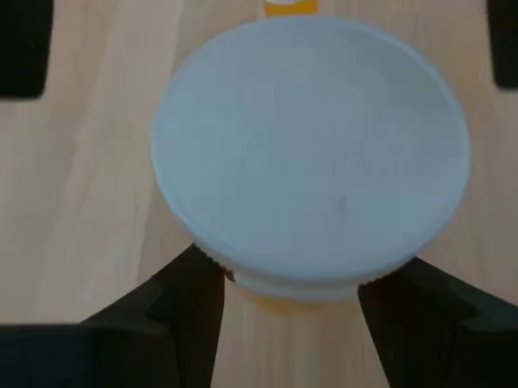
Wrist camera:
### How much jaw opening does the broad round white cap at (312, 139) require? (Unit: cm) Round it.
4 centimetres.

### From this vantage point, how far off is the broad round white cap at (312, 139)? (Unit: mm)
51 millimetres.

